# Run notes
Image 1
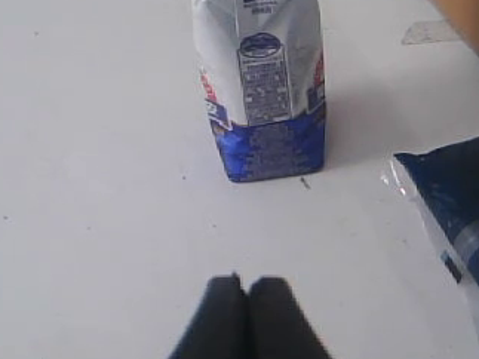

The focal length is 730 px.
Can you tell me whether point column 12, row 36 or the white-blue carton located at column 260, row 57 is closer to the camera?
The white-blue carton located at column 260, row 57.
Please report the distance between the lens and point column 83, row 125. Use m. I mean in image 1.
0.37 m.
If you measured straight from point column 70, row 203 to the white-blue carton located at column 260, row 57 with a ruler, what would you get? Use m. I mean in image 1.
0.11 m.
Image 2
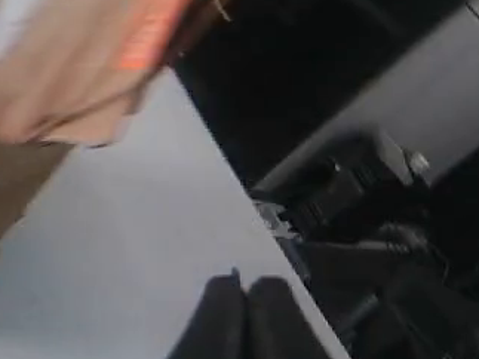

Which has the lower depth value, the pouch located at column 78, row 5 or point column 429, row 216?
The pouch located at column 78, row 5.
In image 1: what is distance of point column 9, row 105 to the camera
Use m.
0.39 m.
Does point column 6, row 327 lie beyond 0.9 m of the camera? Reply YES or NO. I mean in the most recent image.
NO.
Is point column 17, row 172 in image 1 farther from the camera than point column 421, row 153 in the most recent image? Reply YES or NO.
NO.
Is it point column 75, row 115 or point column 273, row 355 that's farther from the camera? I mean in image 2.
Point column 75, row 115.
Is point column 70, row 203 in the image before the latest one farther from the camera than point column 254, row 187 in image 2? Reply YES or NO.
NO.
